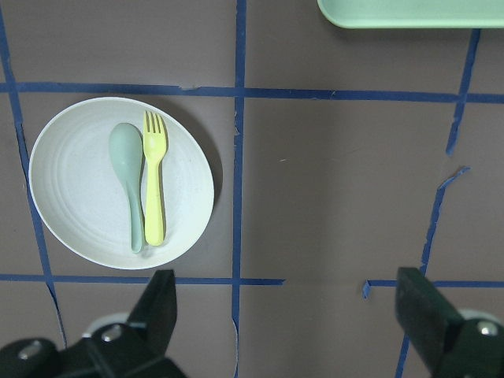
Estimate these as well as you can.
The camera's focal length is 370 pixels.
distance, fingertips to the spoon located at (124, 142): 12 in.
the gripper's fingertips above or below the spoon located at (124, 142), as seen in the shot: Below.
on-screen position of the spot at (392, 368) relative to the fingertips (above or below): Below.
